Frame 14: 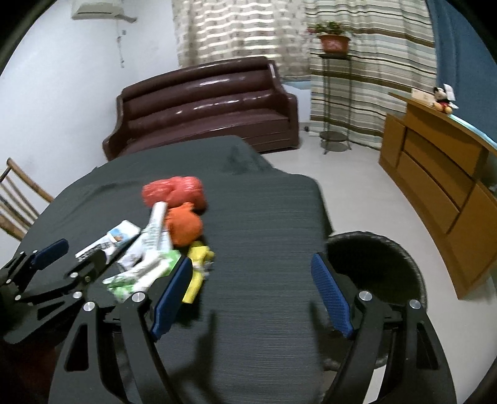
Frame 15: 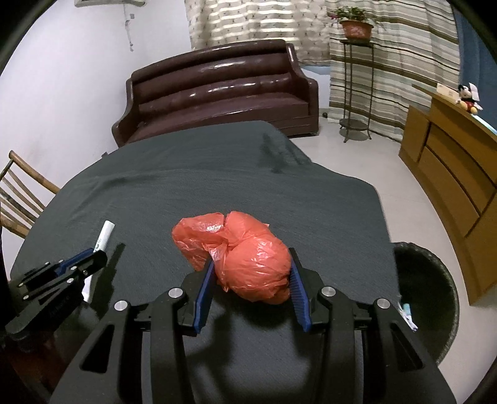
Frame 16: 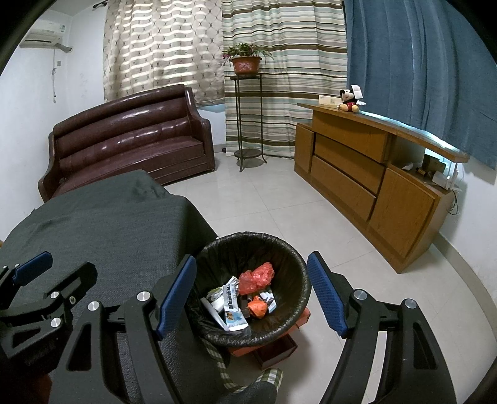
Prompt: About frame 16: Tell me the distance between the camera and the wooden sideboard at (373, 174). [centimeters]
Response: about 85.2 centimetres

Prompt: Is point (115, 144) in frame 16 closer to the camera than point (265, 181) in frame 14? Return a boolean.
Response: false

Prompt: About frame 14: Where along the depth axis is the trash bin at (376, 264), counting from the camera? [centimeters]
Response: about 30.0 centimetres

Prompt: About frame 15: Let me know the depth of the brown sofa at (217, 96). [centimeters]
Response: about 165.2 centimetres

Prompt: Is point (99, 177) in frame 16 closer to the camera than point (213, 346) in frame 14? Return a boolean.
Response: false

